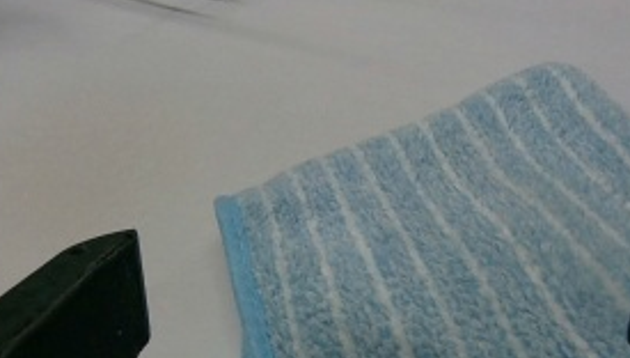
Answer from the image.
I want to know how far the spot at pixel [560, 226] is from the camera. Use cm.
about 16.8 cm
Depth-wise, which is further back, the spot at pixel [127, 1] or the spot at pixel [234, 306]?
the spot at pixel [127, 1]
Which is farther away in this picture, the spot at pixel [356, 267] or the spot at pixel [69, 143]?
the spot at pixel [69, 143]
